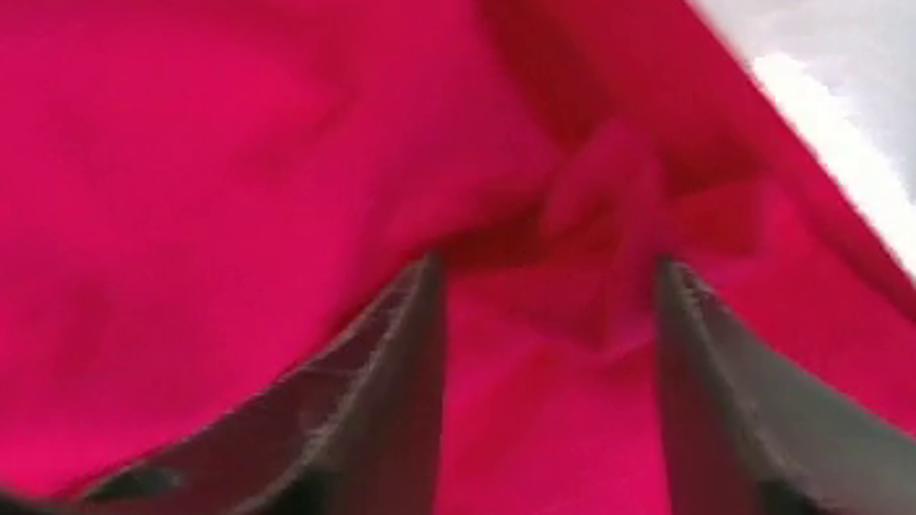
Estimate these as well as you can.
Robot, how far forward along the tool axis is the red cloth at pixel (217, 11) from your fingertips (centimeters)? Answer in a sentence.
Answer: The gripper's remaining advance to be level with the red cloth at pixel (217, 11) is 5.8 cm.
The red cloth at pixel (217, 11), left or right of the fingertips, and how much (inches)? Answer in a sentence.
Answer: The lateral shift required before the jaws line up with the red cloth at pixel (217, 11) is 2.4 in left.
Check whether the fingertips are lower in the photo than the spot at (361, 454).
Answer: No.
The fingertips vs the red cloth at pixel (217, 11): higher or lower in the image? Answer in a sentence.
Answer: The fingertips are lower in the image.
